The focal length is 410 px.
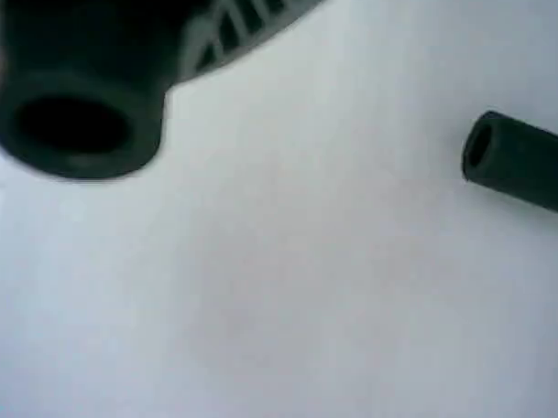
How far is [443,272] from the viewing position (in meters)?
0.229

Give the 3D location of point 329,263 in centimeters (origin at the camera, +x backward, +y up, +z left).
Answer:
(-23.1, -3.1, -2.8)

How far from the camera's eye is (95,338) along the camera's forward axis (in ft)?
0.750

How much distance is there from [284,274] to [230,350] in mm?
50

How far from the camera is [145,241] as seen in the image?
9.24 inches

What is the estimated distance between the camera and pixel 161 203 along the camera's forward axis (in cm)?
23.7

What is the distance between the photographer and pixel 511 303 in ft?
0.744

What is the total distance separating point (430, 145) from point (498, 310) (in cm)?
9.9

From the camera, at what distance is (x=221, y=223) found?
235 mm

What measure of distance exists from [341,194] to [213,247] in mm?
79

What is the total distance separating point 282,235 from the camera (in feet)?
0.767

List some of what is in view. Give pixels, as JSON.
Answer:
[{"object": "black sleeve", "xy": [75, 123]}]

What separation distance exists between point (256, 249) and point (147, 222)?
0.063 meters

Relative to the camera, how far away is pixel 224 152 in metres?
0.240

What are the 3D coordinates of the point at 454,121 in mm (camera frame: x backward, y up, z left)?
(-240, 51, -102)
